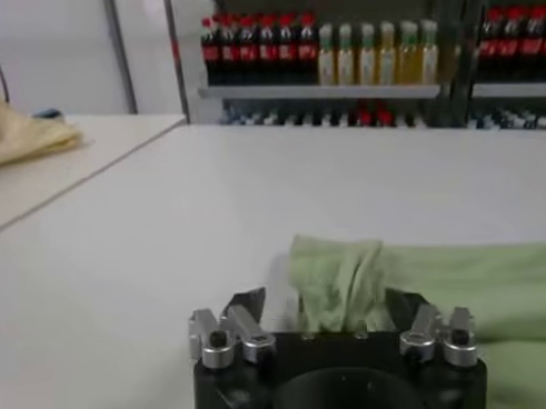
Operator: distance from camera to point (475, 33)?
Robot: Approximately 1050 mm.
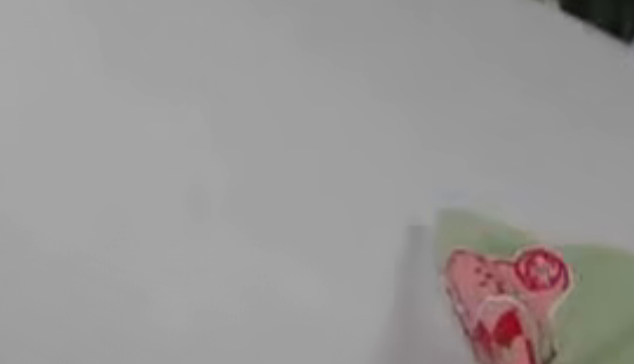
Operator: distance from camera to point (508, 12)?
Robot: Approximately 500 mm.
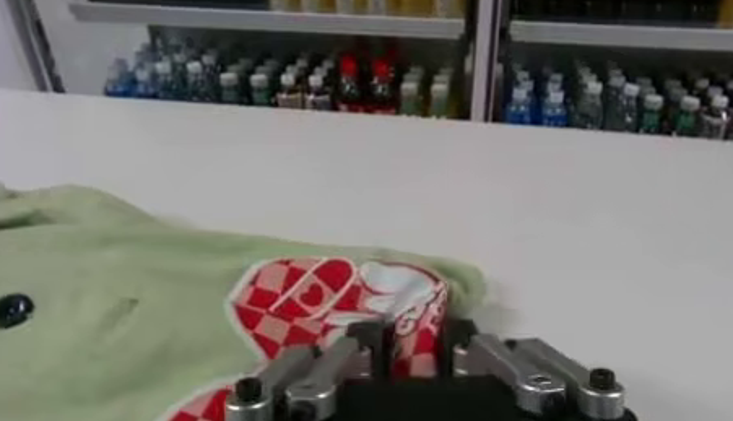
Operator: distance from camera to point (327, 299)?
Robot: Approximately 239 mm.
